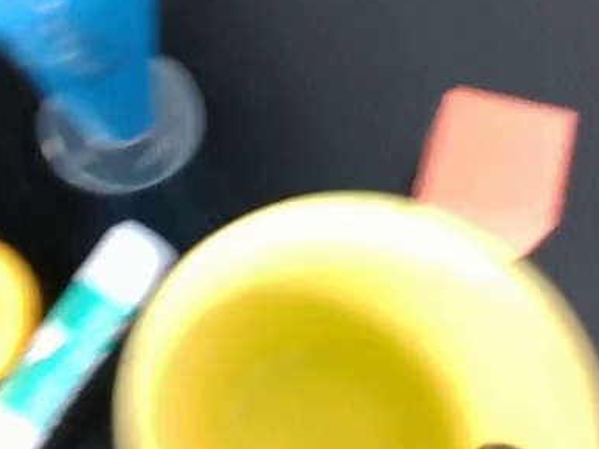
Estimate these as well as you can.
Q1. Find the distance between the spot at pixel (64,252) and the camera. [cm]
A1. 30.5 cm

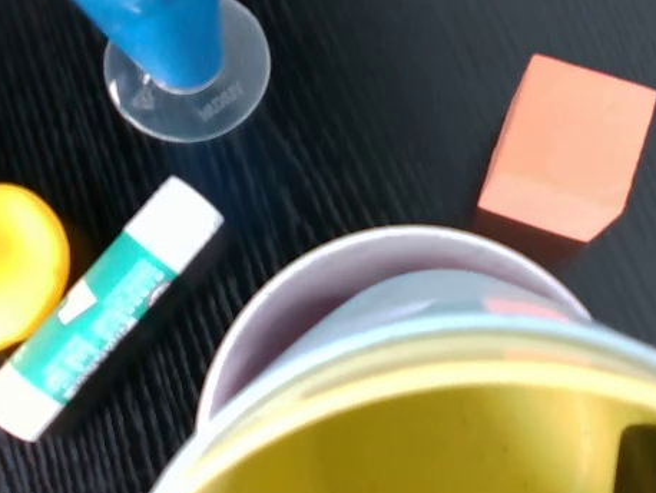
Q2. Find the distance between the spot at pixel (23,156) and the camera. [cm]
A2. 28.2 cm

